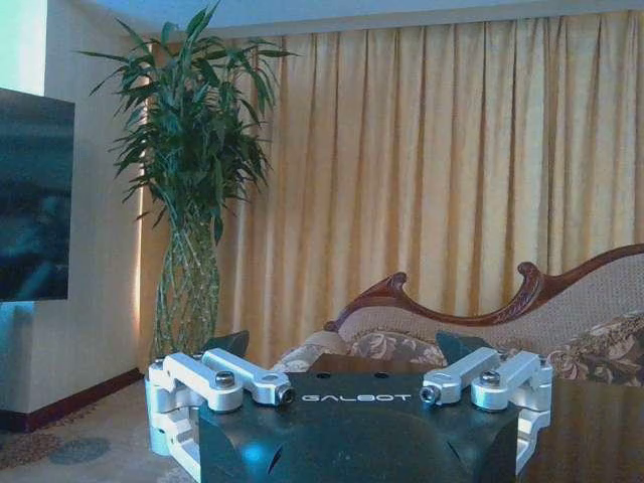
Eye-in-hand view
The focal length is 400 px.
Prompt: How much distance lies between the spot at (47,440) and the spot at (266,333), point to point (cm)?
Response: 122.2cm.

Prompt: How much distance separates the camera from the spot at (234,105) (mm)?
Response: 2008mm.

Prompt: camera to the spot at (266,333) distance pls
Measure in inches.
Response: 99.6in.

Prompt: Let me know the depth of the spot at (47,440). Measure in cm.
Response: 192.4cm.

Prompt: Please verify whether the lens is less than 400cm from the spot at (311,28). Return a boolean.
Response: True

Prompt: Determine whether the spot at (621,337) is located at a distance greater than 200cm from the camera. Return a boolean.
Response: False

